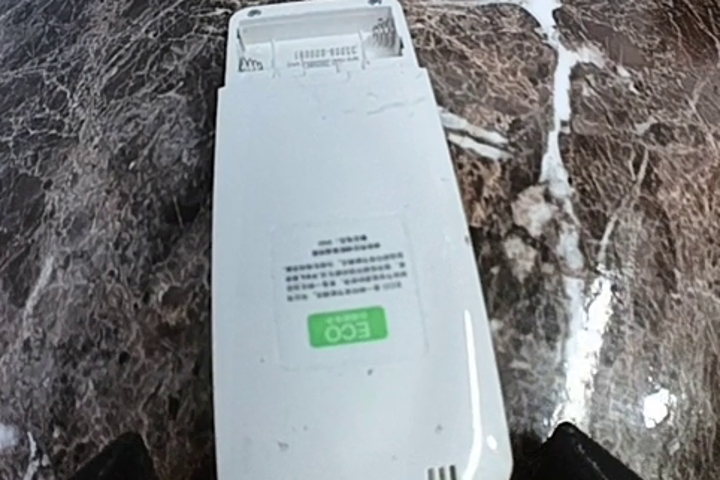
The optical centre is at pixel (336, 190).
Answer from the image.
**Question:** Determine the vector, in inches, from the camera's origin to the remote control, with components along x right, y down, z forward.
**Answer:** (0.1, 0.7, 3.9)

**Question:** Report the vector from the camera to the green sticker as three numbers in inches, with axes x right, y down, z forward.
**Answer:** (0.1, 1.0, 3.7)

